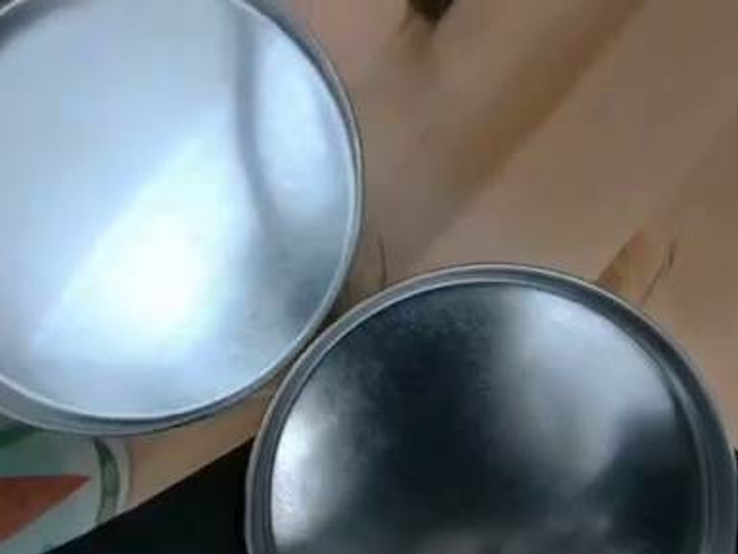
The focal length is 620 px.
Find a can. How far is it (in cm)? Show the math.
Pixel: (491, 489)
Edges: (250, 476), (735, 476)
Size in pixels = 735 - 250 = 485 px
Real size ≈ 6.6 cm
Depth = focal length · real size / size in pixels = 620 · 6.6 / 485 = 8.4 cm
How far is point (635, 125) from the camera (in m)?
0.18
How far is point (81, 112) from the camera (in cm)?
8.7
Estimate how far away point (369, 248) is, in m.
0.18
